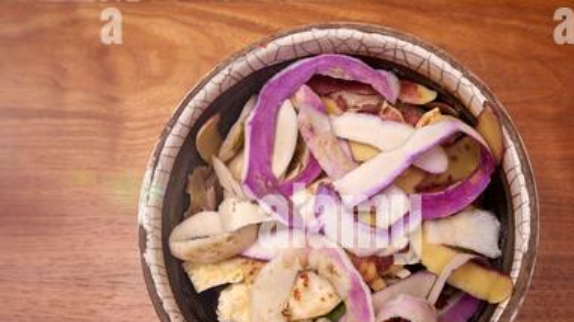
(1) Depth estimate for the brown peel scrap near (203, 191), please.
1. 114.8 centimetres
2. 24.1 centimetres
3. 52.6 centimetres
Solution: 3
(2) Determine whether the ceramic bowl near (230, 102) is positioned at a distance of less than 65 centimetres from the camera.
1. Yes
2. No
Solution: 1
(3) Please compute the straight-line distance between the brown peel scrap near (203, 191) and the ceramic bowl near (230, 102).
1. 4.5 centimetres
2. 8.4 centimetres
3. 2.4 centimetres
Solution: 1
